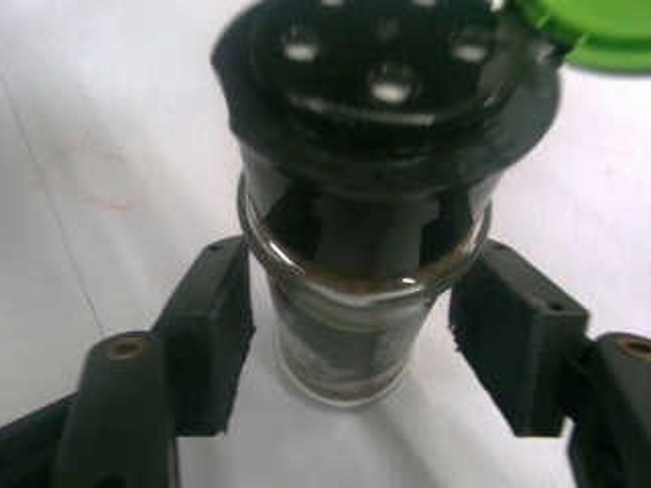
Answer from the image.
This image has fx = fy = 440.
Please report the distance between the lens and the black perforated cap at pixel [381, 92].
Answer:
4.2 centimeters
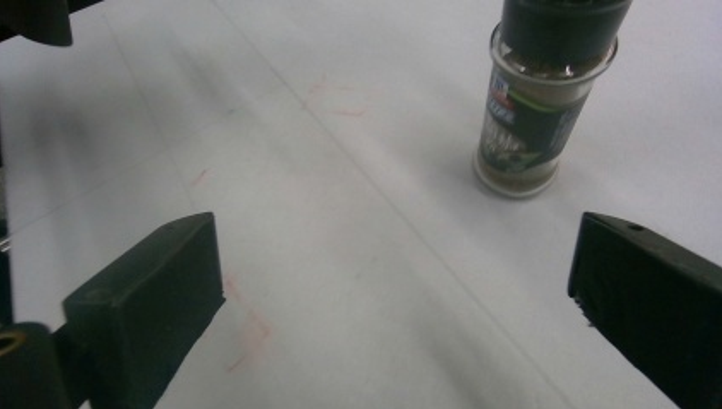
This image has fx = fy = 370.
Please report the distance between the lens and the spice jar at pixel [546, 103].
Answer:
13.7 centimeters
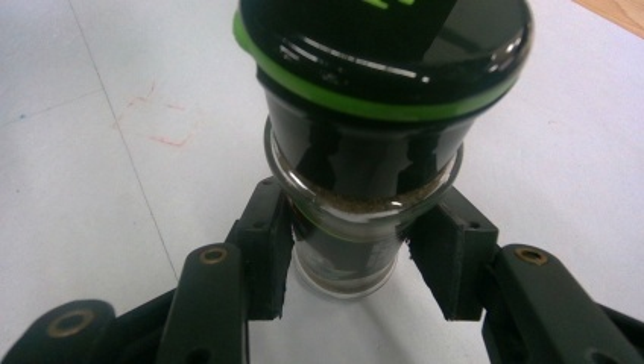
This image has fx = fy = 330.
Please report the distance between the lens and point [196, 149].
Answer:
16.5 centimeters
